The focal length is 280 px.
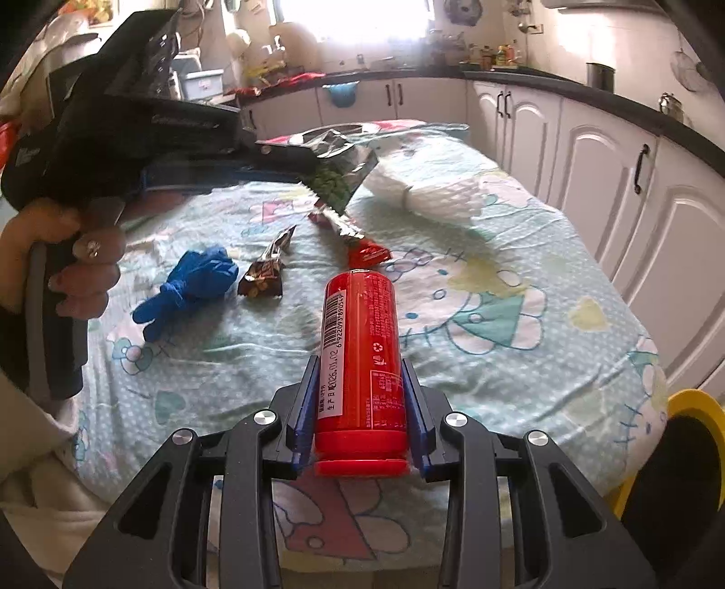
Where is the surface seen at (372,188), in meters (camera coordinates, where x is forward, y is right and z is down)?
(0.252, 0.011, -0.105)

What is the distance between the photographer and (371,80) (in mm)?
1135

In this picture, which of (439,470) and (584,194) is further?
(584,194)

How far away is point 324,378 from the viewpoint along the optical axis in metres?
0.102

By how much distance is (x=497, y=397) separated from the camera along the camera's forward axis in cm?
11.6

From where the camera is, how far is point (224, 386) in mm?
137

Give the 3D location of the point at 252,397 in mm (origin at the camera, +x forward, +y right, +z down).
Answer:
(131, -56, 52)

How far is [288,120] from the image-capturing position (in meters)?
1.273

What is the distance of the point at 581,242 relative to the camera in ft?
0.623

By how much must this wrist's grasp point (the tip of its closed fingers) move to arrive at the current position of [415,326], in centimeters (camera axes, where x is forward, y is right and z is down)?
(2.7, 3.1, -2.0)

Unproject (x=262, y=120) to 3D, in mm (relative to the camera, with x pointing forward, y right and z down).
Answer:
(1257, -551, -997)

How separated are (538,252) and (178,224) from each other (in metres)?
0.416

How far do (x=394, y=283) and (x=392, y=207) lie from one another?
0.106m

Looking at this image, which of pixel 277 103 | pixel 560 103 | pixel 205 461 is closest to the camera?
pixel 205 461

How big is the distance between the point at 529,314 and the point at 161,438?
0.233 metres

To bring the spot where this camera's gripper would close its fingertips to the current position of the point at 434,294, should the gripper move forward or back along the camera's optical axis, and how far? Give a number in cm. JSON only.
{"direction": "forward", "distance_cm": 4.3}

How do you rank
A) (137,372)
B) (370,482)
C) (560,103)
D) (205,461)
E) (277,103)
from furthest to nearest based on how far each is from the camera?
(277,103) > (560,103) > (137,372) > (370,482) > (205,461)

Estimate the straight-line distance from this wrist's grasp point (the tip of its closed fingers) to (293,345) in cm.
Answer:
5.0

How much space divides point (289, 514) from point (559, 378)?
147 millimetres

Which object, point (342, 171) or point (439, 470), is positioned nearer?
point (439, 470)

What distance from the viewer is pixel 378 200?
0.271 metres

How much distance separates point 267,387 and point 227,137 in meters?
0.122

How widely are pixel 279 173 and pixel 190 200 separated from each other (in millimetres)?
332

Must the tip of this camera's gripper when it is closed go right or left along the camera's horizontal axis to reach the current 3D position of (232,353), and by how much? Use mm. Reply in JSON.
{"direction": "left", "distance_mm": 78}

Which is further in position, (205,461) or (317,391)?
(317,391)

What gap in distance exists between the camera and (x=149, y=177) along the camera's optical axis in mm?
93

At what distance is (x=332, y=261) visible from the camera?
20.7cm
